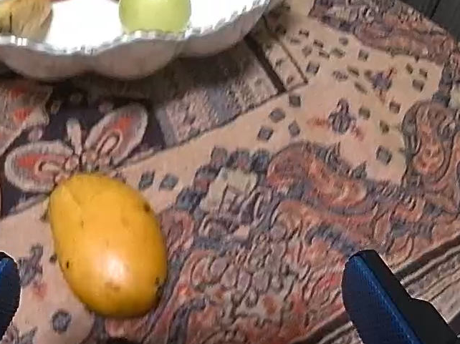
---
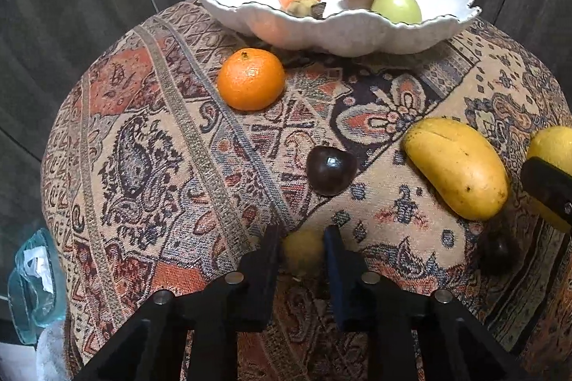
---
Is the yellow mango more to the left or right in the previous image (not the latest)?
left
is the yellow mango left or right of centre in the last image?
right
